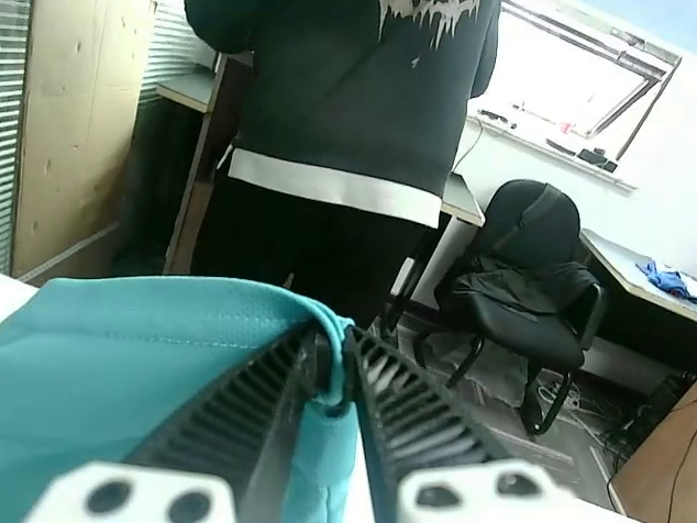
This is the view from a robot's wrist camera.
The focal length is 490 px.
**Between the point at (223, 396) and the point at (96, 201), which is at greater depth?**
The point at (96, 201).

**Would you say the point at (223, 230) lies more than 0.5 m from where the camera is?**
Yes.

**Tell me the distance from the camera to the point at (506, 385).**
Approximately 2.08 m.

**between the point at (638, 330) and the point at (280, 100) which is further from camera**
The point at (638, 330).

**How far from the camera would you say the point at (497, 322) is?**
Approximately 1.73 m.

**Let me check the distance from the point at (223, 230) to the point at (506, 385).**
Approximately 1.60 m.

